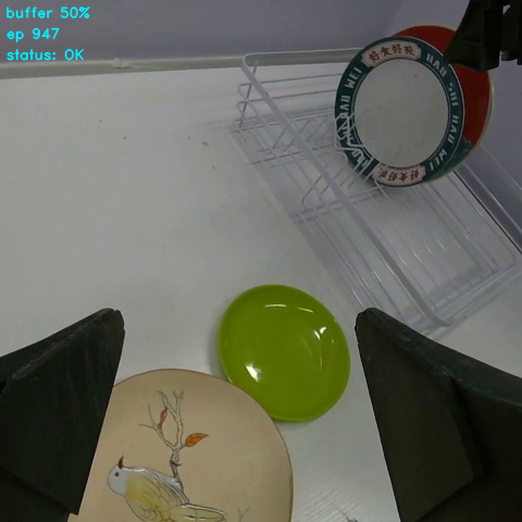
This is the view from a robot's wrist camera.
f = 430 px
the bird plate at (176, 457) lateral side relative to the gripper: left
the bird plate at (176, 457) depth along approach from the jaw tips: 0.9 inches
